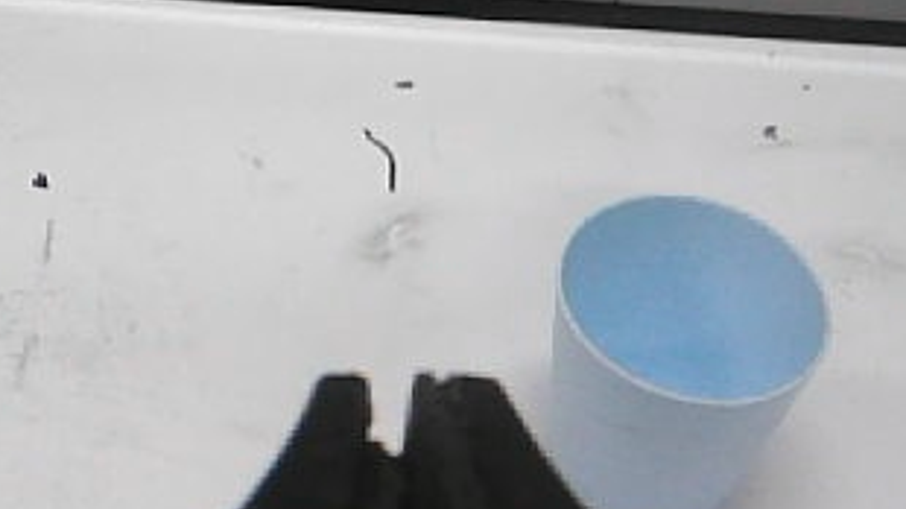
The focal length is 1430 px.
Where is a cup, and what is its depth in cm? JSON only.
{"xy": [691, 332], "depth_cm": 45.2}
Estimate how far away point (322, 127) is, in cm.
55.2
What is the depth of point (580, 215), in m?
0.529
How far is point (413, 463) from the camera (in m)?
0.120
